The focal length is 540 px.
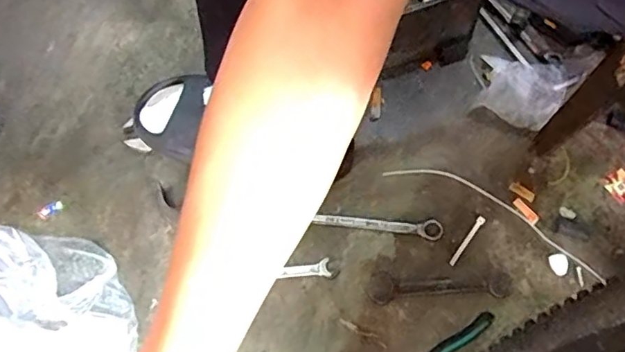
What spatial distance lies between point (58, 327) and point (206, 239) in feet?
1.40

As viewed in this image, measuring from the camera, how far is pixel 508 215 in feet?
2.23

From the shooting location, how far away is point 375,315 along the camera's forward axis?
63.2 centimetres

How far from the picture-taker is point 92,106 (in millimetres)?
752

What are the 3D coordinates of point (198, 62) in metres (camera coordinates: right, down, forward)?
(-0.168, -0.168, 0.781)

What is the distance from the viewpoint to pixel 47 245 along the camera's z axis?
66.1cm

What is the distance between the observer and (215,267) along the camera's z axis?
296 millimetres

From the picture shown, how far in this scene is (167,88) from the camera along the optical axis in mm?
673

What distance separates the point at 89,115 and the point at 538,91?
2.030 feet

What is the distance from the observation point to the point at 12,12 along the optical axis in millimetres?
803

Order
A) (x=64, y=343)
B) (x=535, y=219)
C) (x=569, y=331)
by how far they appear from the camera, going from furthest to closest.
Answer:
(x=535, y=219)
(x=64, y=343)
(x=569, y=331)

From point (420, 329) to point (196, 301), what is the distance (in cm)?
39.5

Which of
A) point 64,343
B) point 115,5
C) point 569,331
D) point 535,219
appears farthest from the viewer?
point 115,5

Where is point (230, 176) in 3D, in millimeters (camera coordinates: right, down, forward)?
(-46, 0, 297)

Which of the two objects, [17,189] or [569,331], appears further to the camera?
[17,189]

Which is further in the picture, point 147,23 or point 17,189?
point 147,23

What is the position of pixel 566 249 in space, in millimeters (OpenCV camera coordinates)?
(298, 85, 647)

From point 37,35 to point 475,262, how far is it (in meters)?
0.69

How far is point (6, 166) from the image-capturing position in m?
0.71

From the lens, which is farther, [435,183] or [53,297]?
[435,183]

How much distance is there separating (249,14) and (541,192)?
515 millimetres

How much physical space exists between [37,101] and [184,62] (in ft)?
0.71

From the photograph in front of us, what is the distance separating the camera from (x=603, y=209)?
0.68 metres
